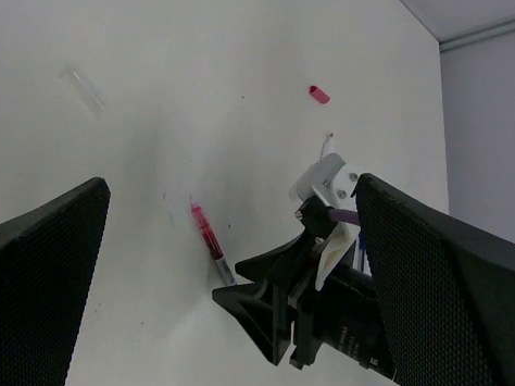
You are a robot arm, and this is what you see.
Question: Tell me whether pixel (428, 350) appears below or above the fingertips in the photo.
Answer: below

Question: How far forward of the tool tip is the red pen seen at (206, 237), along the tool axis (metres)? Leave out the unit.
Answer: 0.093

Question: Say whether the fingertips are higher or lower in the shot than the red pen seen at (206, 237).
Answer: higher

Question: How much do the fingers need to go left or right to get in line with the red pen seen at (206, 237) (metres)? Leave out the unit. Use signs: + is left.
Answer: 0.022

